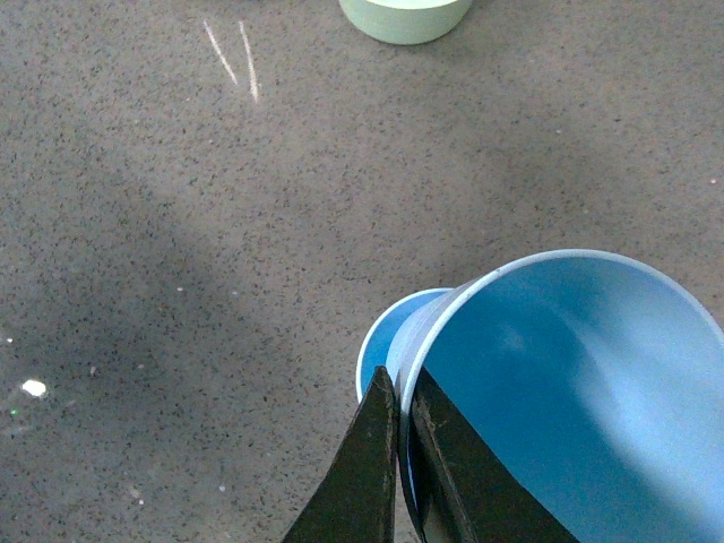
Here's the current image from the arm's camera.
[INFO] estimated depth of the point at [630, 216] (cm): 28.4
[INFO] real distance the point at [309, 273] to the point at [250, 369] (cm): 6.5
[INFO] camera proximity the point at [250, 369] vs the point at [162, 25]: point at [250, 369]
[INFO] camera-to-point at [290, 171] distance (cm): 28.6
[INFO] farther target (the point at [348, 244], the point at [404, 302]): point at [348, 244]
